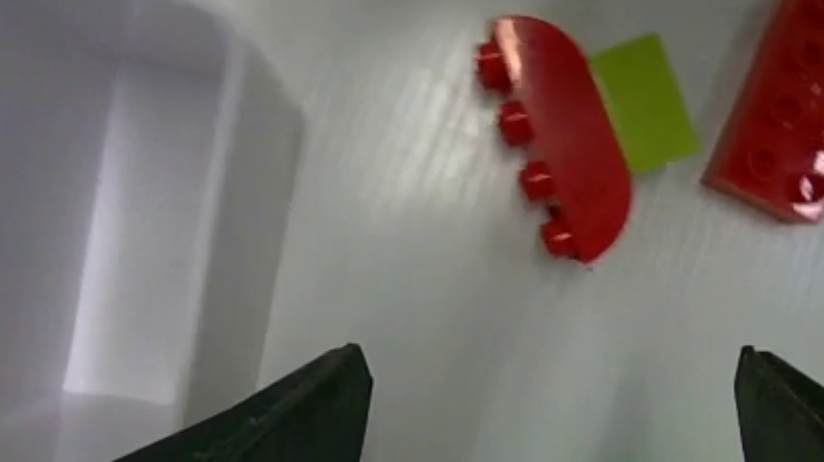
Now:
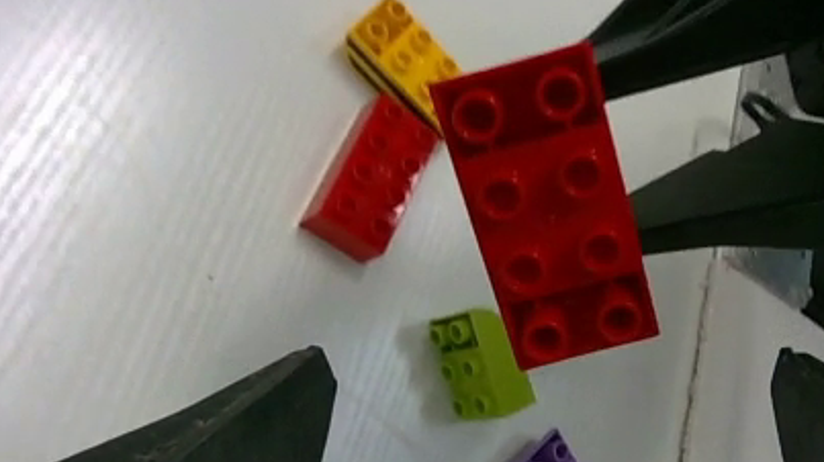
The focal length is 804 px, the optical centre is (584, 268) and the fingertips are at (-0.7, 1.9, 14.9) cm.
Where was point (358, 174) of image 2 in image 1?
[778, 111]
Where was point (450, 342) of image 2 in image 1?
out of view
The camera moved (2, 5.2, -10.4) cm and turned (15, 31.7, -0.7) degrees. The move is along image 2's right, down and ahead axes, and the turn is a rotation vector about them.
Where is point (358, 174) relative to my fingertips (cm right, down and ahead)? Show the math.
Same point in image 1: (778, 111)
Lens distortion: small
Without the rotation = (778, 111) rotated by (-15, -31.7, 0.7) degrees = (319, 327)
Parallax in y = 327 − 174 = 153 px
Pixels from centre = 327 − 268 = 59 px
Depth = (focal length × move down − pixels from centre × move ahead) ÷ parallax = (804 × 5.2 − 59 × (-10.4)) ÷ 153 = (4180.8 − (-613.6)) ÷ 153 = 4794.4 ÷ 153 = 31.3 cm
Right of the camera = (x − centre x) × depth ÷ focal length = (358 − 584) × 31.3 ÷ 804 = -8.8 cm
Down from the camera = (y − centre y) × depth ÷ focal length = (174 − 268) × 31.3 ÷ 804 = -3.7 cm
Offset = (right, down, depth) − fingertips = (-8.8, -3.7, 31.3) − (-0.7, 1.9, 14.9) = (-8.1, -5.6, 16.4) cm
Would the fingertips close on that exact spot? no
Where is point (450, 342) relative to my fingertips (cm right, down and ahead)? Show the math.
Same point in image 1: out of view, so can't triangulate
Depth ≈ 34.2 cm
Right of the camera = (x − centre x) × depth ÷ focal length = (450 − 584) × 34.2 ÷ 804 = -5.7 cm
Down from the camera = (y − centre y) × depth ÷ focal length = (342 − 268) × 34.2 ÷ 804 = 3.1 cm
Offset = (right, down, depth) − fingertips = (-5.7, 3.1, 34.2) − (-0.7, 1.9, 14.9) = (-5.0, 1.2, 19.3) cm
Would the fingertips close on that exact spot? no
